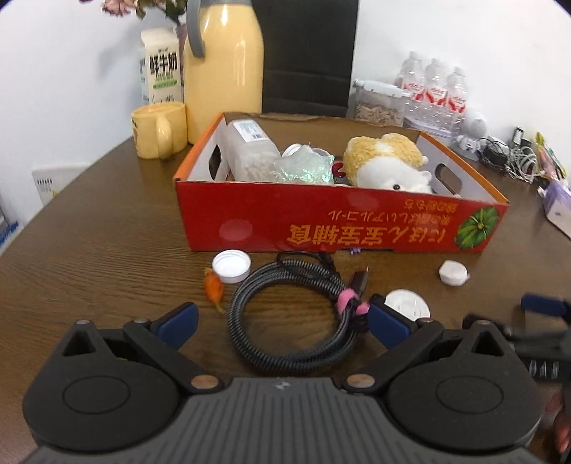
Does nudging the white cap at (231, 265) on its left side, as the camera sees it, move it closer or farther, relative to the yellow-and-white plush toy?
Closer.

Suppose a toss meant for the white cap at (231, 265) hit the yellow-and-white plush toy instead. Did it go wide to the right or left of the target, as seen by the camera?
Right.

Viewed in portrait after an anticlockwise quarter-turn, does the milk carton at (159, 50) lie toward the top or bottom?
Bottom.

